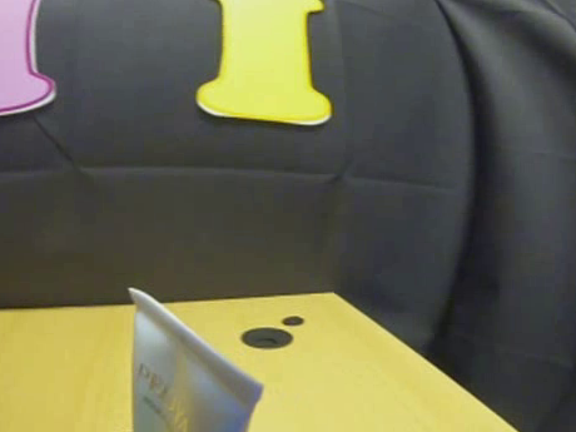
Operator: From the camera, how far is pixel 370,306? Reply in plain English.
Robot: The distance between the lens and pixel 370,306 is 0.613 m.
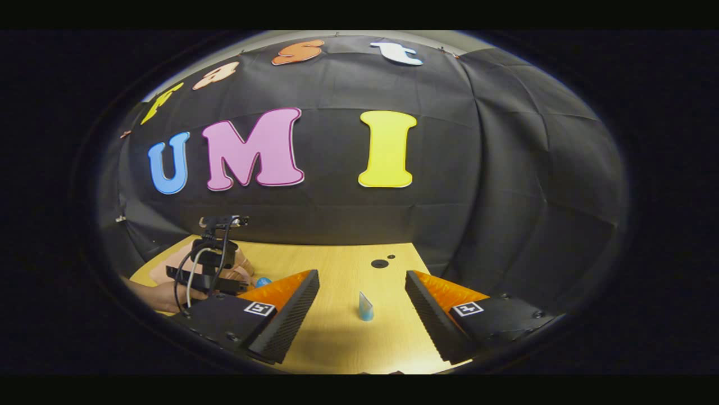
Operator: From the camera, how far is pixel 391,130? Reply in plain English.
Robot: The distance between the lens and pixel 391,130 is 0.419 m.
